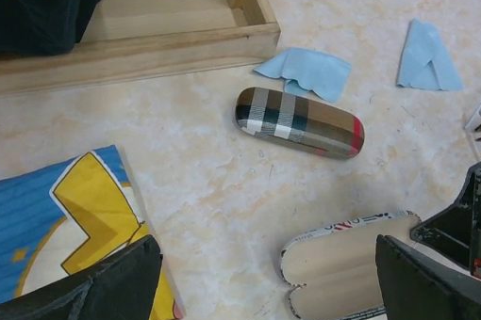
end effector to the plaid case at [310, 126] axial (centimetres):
25.3
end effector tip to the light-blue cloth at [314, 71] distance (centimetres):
40.0
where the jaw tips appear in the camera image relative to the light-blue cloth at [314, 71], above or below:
below
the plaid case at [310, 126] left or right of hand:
right
